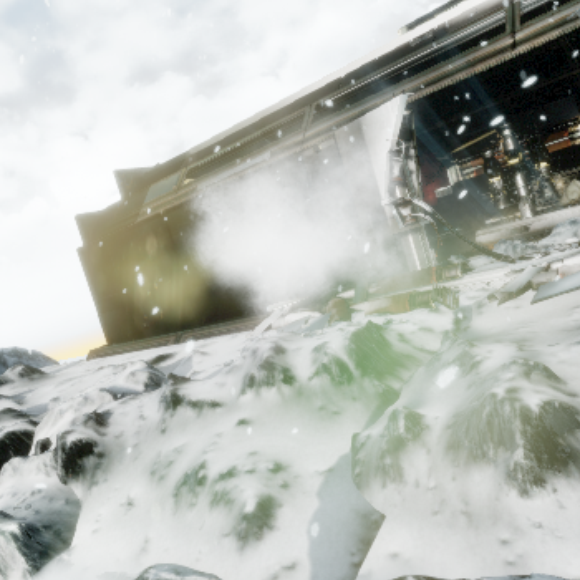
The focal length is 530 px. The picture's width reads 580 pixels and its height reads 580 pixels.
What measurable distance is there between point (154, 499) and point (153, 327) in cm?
799

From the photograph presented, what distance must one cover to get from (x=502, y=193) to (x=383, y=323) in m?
9.38

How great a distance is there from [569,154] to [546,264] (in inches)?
384

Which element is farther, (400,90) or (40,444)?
(400,90)

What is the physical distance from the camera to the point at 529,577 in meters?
2.62

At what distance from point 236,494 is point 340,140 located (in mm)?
6228

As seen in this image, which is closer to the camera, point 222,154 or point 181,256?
point 181,256

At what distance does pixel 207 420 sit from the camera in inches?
229

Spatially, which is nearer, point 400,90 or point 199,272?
point 400,90

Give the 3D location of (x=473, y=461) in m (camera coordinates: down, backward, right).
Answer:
(1.23, -3.96, 1.28)

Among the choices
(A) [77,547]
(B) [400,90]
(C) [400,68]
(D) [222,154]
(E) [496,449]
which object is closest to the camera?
(E) [496,449]

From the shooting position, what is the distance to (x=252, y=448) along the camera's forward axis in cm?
513

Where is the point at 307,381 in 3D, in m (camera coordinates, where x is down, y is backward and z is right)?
(0.98, -5.68, 0.15)

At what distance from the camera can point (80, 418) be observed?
6.96 metres

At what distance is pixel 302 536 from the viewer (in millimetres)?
4053

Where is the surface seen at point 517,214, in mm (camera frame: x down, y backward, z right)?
(-2112, -15953, 6300)

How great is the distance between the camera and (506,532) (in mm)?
3561

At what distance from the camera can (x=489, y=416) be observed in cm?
387

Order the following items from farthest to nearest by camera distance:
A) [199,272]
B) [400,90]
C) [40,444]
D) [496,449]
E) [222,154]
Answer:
[222,154]
[199,272]
[400,90]
[40,444]
[496,449]

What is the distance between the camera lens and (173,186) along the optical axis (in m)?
12.4

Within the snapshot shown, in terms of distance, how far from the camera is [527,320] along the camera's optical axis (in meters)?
6.18

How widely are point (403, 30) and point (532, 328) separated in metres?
10.6

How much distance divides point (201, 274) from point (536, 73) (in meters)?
9.39
